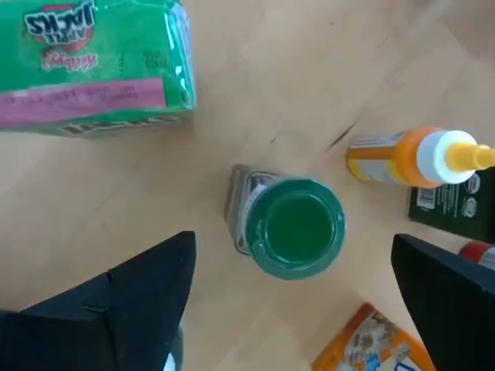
[request] would 5.5 cm of forward travel leave the gripper short of the green cap
a) No b) Yes
[reply] a
[request] side-to-side offset of the green cap from fingertips
[reply] 0.4 cm right
